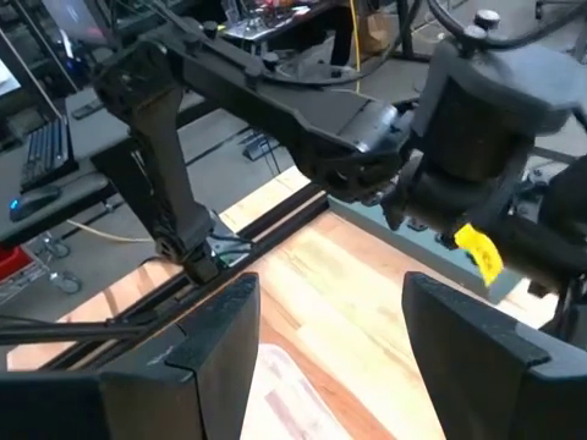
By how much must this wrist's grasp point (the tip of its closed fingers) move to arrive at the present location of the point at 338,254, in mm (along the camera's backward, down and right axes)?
(-550, 39, 62)

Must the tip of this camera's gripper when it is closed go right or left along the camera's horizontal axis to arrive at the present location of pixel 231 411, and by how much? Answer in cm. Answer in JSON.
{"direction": "left", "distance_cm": 2.4}

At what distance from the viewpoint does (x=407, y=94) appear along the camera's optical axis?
2933mm

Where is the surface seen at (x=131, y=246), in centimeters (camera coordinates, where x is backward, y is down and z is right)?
(-244.9, 16.2, -99.7)

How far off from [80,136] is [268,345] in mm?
822

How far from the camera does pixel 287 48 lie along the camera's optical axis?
3414 millimetres

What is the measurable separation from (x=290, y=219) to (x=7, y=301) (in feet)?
7.489

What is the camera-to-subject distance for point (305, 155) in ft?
0.980

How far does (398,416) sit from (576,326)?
0.957ft

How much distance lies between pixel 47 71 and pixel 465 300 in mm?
3576

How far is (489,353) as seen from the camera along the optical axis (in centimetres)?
6.6

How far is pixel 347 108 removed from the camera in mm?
297

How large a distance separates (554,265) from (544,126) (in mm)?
91

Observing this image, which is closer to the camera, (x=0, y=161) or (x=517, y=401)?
(x=517, y=401)

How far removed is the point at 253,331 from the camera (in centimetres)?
9.3

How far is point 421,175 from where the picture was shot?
0.841 ft

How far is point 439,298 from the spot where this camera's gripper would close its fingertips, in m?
0.031

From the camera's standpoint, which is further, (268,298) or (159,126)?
(268,298)

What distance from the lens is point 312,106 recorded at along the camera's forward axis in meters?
0.297

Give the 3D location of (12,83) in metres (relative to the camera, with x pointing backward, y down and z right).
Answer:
(-2.588, -0.890, -1.830)

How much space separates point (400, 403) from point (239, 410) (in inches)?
16.78

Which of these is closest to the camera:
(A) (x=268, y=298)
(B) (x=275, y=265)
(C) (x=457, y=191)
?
(C) (x=457, y=191)

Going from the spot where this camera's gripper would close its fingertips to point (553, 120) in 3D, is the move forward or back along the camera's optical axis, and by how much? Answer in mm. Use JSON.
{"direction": "forward", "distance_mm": 89}

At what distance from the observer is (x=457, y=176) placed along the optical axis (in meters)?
0.241

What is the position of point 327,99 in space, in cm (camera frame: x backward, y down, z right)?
(-30.3, -9.2, 2.6)

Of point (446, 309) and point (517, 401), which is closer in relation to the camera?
point (517, 401)

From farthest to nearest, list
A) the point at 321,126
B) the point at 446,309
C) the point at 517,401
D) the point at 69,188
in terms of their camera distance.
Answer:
the point at 69,188 → the point at 321,126 → the point at 446,309 → the point at 517,401
